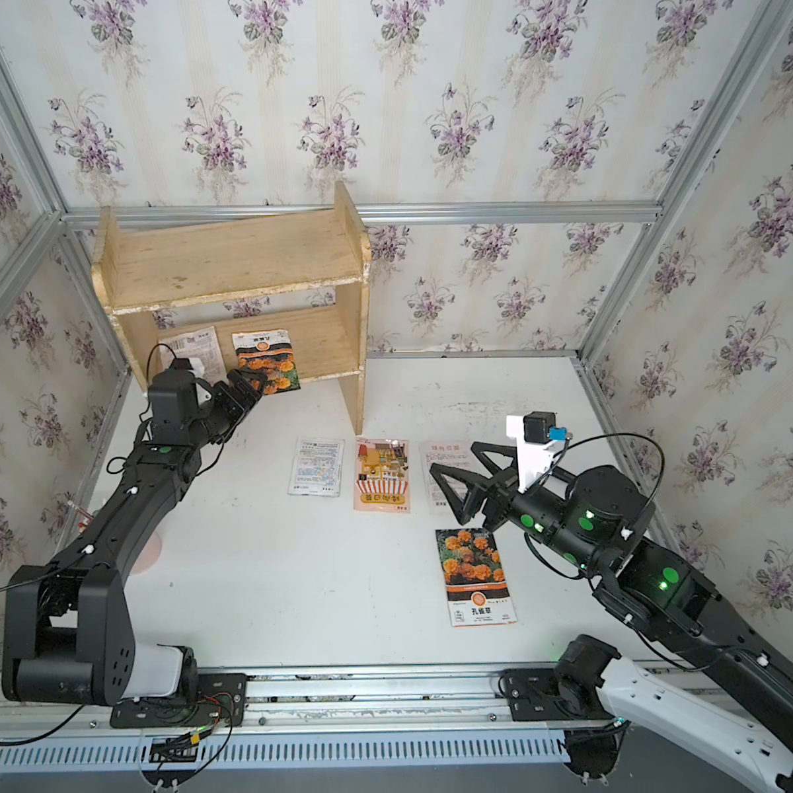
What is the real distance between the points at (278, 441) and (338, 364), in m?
0.253
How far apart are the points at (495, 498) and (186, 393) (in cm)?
42.0
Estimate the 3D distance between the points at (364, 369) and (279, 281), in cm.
25.8
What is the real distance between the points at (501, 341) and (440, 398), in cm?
25.9
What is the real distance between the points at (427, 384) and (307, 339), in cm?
35.3
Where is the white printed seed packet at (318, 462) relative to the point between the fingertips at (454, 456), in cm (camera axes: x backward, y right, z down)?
-38.1, -19.9, 5.7
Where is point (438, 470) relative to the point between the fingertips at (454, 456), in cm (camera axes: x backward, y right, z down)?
4.2, -3.0, 1.2
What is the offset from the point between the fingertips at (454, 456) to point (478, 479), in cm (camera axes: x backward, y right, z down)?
9.6, 0.5, 1.5
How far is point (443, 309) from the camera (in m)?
1.185
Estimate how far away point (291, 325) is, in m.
0.992
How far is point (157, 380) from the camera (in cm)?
66.2
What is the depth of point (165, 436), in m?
0.658
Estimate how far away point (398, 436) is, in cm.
108.4
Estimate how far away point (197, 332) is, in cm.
96.8
